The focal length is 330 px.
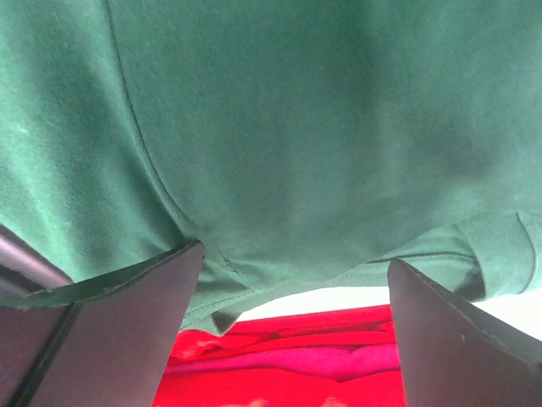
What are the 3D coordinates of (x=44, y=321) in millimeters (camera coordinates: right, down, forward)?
(-49, 18, 61)

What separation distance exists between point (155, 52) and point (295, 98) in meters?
0.046

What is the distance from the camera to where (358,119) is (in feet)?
0.382

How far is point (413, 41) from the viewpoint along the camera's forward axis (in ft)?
0.333

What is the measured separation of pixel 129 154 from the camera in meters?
0.111

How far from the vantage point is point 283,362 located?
0.693ft

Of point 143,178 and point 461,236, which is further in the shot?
point 461,236

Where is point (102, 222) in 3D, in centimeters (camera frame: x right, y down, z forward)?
(-7.4, -0.1, 12.2)

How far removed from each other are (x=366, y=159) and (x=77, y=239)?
11.7cm

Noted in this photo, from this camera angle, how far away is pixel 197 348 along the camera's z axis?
0.208 meters

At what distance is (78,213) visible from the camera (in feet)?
0.382

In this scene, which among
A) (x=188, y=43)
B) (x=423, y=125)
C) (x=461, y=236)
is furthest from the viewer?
(x=461, y=236)

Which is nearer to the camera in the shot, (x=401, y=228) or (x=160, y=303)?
(x=160, y=303)

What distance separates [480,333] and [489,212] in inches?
3.82

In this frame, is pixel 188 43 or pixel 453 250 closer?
pixel 188 43

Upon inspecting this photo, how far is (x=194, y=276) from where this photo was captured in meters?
0.134

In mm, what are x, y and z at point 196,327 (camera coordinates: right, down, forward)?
(-54, 57, 181)

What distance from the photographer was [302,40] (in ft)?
0.317

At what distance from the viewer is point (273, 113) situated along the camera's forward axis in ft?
0.362

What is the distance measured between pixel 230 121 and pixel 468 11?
0.081 meters

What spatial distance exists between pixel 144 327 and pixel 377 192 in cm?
10.0

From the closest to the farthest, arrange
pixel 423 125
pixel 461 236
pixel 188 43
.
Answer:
1. pixel 188 43
2. pixel 423 125
3. pixel 461 236

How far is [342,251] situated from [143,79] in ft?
0.360
